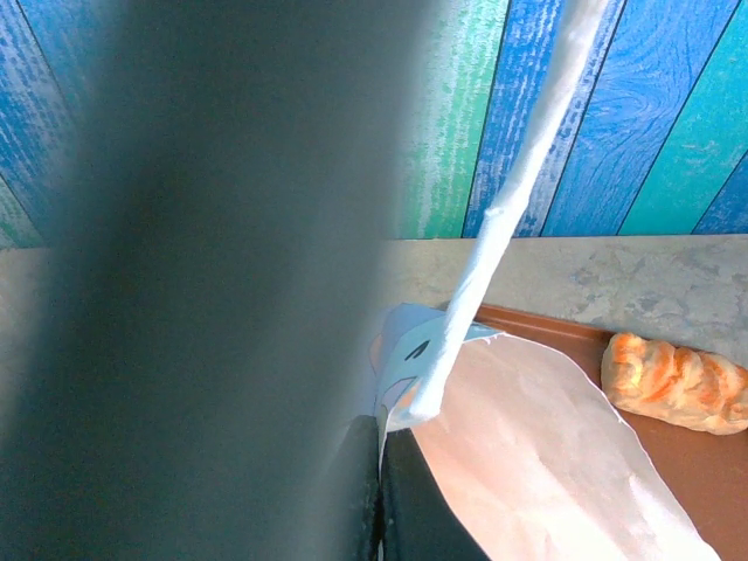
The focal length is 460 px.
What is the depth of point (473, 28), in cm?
37.6
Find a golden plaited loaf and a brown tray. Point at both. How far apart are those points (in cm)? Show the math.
Golden plaited loaf: pixel (681, 386), depth ~ 34.8 cm
Brown tray: pixel (703, 466), depth ~ 34.8 cm
Difference in the image plane ~ 6.4 cm
Depth difference = 34.8 - 34.8 = 0.0 cm
Distance = sqrt(difference in the image plane**2 + depth difference**2) = sqrt(6.4**2 + 0.0**2) = 6.4 cm
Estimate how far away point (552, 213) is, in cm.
52.0
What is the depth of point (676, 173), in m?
0.488
